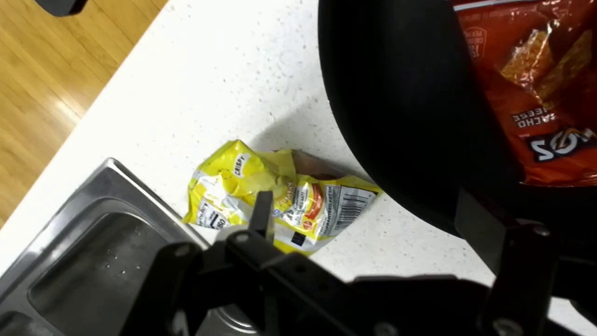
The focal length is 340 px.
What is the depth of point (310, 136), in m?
0.287
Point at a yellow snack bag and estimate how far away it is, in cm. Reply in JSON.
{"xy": [322, 196], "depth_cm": 25.4}
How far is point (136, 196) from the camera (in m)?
0.365
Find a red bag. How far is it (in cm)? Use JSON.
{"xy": [529, 36], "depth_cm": 19.9}
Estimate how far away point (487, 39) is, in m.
0.210
